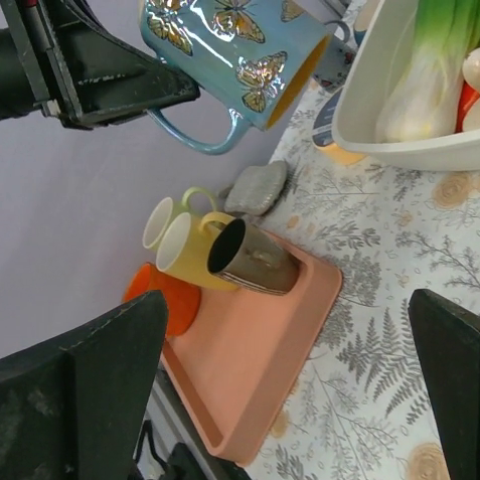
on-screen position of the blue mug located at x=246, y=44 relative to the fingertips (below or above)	above
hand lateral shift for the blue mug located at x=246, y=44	left by 3 centimetres
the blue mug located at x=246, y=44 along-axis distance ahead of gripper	19 centimetres
